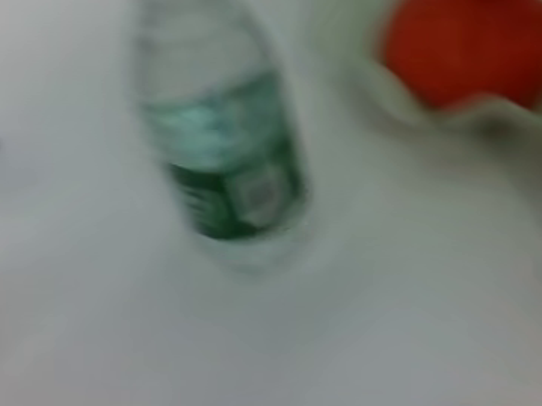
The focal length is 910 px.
> When you look at this photo, can you tell me which of the two, the bottle at (216, 115) or point (423, 43), is positioned farther away from the camera that took it?
Point (423, 43) lies farther out.
> Measure how far the bottle at (216, 115) and point (138, 295) are from each other.
About 11.7 cm.
> Please verify whether the lens is less than 20 cm from point (468, 245).
no
> What's the distance to point (429, 302) from the camera position?
It's about 39.6 cm away.
> Q: distance between point (468, 245) and point (424, 184)?
Best guess: 4.2 cm.
> Compute the depth of point (355, 234) in camera coordinates.
Depth: 42.7 cm.
> From the camera's point of view, is point (446, 23) more than 81 cm away?
no
